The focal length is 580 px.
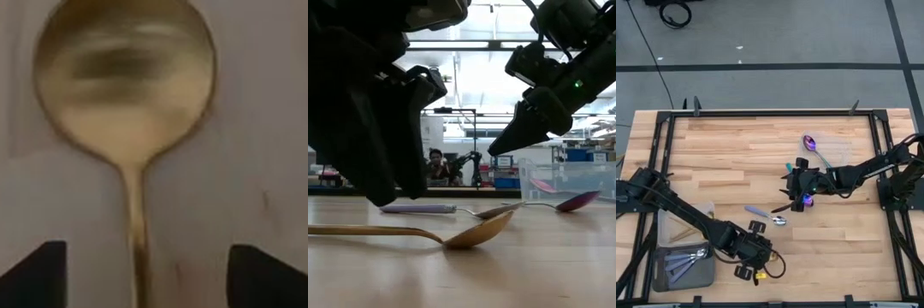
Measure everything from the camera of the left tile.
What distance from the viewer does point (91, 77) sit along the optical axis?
133 mm

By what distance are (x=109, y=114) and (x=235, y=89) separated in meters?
0.03

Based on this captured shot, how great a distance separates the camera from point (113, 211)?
135 mm

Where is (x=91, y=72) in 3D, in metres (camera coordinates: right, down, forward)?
(-0.015, -0.019, 0.133)

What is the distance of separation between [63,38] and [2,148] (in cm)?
3.0

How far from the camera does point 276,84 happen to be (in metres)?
0.14

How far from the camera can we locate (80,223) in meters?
0.14

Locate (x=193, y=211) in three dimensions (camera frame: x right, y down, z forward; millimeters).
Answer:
(9, 13, 136)

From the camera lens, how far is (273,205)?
0.14 meters

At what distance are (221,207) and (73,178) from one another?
0.116 ft

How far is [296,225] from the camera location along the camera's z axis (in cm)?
13.6

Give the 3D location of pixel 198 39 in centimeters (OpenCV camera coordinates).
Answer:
(1.0, -2.6, 13.4)

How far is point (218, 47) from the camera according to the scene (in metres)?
0.14

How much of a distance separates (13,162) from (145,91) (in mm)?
36

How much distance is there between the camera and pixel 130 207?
133mm

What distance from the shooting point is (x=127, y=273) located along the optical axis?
0.13 meters

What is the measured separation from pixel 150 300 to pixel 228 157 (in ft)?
0.12

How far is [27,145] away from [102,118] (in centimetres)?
2.0
